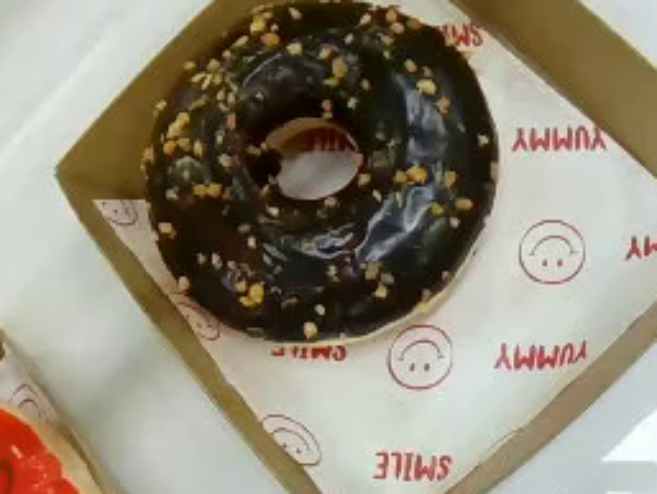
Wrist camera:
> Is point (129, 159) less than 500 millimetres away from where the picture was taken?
Yes
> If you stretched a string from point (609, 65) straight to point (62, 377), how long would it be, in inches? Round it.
7 inches
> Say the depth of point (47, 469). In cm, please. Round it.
23 centimetres
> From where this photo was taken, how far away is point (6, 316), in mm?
269 millimetres
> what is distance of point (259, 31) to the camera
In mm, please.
234 millimetres
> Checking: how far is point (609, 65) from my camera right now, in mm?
228 millimetres
